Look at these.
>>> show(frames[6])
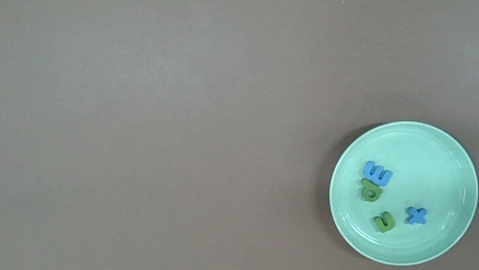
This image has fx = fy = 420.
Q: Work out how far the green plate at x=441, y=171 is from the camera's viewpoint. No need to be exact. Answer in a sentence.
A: The depth is 59 cm.
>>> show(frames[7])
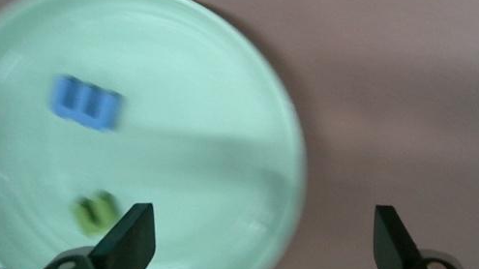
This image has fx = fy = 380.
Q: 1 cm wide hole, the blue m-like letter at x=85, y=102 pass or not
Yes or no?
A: No
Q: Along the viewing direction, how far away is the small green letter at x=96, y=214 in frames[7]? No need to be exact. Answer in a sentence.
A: I'd say 23 cm.
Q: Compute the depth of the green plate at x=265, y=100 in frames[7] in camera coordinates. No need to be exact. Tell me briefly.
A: 21 cm.
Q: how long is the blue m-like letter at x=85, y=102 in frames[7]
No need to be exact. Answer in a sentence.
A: It's 4 cm long.
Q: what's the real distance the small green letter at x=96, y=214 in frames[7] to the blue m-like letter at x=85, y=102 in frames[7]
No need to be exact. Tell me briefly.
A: About 7 cm, straight-line.
